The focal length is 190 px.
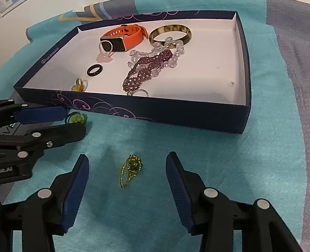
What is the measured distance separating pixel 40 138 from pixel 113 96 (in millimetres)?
69

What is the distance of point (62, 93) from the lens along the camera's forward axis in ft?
0.566

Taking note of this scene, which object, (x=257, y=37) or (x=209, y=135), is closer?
(x=209, y=135)

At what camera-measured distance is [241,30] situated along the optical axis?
0.181 m

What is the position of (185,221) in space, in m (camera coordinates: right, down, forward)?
(0.015, 0.045, 0.079)

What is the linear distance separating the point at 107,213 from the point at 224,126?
0.352 ft

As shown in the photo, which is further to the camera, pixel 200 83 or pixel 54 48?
pixel 54 48

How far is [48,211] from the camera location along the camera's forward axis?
6.4cm

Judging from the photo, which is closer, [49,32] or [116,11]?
[116,11]

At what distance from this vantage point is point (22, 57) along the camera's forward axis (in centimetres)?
38.3

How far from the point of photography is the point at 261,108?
5.85 inches

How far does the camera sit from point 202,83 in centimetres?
18.0

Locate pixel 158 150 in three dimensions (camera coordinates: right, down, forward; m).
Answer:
(0.003, 0.019, 0.147)

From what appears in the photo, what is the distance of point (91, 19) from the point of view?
0.377m

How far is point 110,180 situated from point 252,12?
331mm

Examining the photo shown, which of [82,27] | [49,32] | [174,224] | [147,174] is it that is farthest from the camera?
[49,32]

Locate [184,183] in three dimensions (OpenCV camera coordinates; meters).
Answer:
(0.015, 0.029, 0.090)

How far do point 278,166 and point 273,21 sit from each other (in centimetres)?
26.8

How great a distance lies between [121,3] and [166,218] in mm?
386

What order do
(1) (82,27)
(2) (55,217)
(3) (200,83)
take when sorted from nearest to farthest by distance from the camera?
(2) (55,217) < (3) (200,83) < (1) (82,27)

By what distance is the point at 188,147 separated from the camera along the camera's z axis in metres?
0.143

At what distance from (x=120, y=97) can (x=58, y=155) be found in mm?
84

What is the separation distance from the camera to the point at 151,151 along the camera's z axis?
0.147 metres
